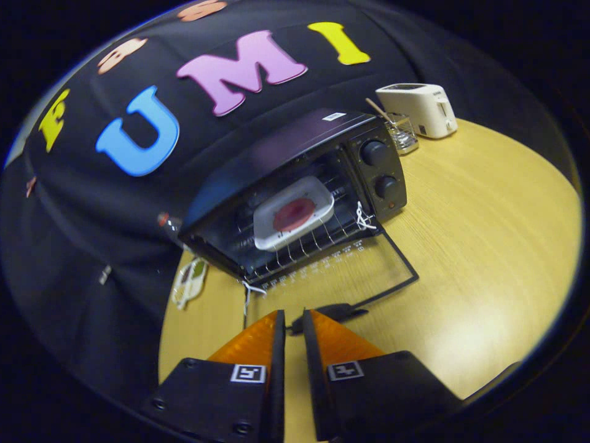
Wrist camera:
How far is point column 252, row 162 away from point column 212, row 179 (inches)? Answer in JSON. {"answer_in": 4.6}
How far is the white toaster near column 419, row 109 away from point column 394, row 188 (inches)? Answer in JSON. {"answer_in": 12.3}
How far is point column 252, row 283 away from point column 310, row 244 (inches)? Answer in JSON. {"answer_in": 5.3}
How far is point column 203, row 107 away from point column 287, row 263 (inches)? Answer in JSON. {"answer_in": 22.8}
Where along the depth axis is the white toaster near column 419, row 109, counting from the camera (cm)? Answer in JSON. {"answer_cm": 34.1}
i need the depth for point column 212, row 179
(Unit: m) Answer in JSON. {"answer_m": 0.356}
